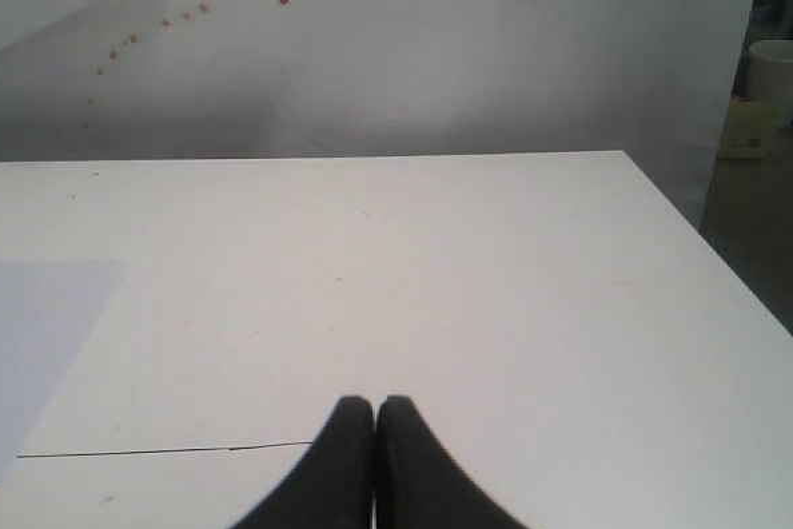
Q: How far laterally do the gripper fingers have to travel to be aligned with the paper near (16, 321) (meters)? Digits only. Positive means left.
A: +0.229
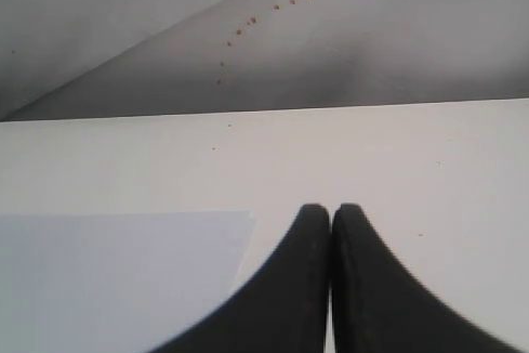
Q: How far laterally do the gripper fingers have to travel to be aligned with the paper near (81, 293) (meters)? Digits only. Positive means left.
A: +0.208
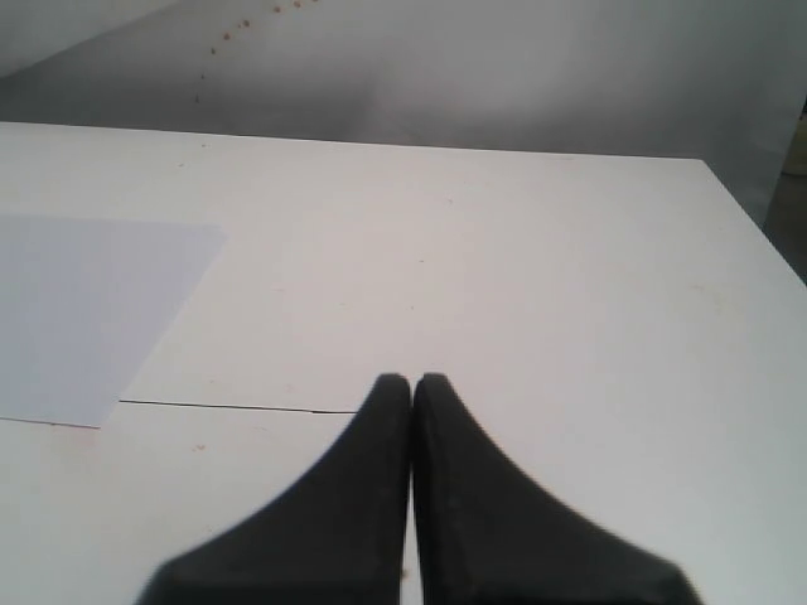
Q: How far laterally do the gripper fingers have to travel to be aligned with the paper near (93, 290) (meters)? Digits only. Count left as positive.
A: +0.212
